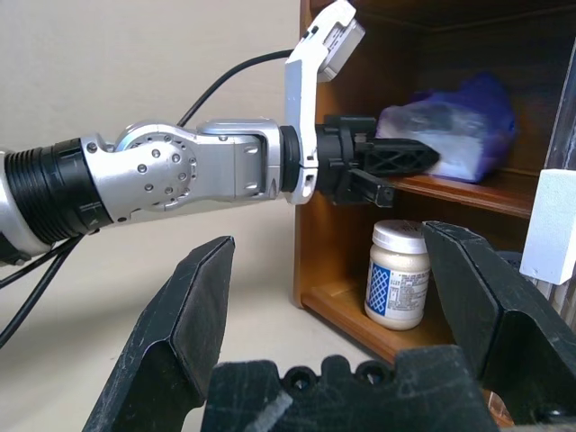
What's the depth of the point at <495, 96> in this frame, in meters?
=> around 0.303 m
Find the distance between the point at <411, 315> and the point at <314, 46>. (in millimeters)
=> around 230 mm
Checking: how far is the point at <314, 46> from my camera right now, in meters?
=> around 0.229 m
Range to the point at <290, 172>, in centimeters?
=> around 24.4 cm
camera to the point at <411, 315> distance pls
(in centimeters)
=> around 30.5 cm
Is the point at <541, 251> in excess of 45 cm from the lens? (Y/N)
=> N
